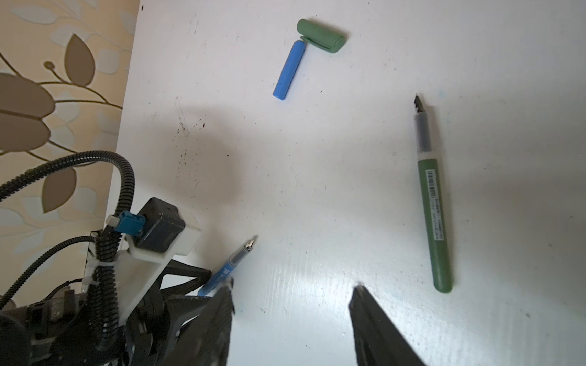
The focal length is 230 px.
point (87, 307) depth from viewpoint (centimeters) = 18
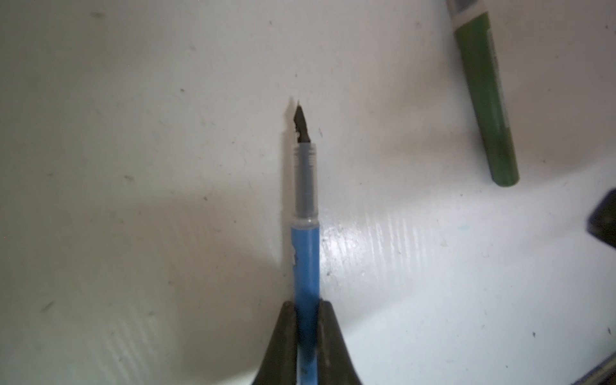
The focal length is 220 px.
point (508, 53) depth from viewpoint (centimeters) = 11
